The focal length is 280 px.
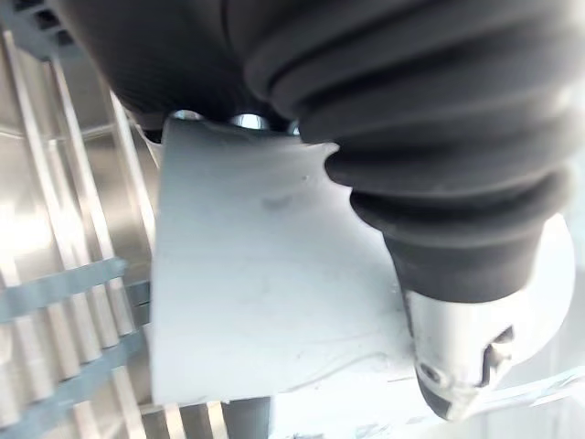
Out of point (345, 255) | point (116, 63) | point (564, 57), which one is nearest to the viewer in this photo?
point (564, 57)

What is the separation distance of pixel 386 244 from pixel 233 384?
53 mm

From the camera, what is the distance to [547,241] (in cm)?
8.0

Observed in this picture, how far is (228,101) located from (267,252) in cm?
4.3

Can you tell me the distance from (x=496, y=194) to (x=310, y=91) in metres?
0.039

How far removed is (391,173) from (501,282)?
0.035 meters

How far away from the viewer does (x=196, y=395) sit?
7.0 centimetres

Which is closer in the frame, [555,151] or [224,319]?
[555,151]

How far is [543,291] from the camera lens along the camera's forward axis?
0.268ft

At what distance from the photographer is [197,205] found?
77 millimetres

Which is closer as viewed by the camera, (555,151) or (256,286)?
(555,151)

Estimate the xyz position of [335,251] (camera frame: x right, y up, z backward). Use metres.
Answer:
(0.011, -0.008, -0.082)

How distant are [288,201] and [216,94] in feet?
0.113

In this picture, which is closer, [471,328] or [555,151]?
[555,151]

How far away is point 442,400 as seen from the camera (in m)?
0.082

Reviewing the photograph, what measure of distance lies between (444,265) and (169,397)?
7.3 cm

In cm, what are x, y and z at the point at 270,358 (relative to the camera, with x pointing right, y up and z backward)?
(-0.8, -3.5, -7.4)

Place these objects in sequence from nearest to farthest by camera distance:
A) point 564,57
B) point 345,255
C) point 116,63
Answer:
point 564,57, point 116,63, point 345,255

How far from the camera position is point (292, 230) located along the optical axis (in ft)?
0.264

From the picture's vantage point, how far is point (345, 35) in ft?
0.140

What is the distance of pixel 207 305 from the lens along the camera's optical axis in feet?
0.239

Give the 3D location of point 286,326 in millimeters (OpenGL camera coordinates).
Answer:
(-4, -27, -76)

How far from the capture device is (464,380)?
0.076 metres
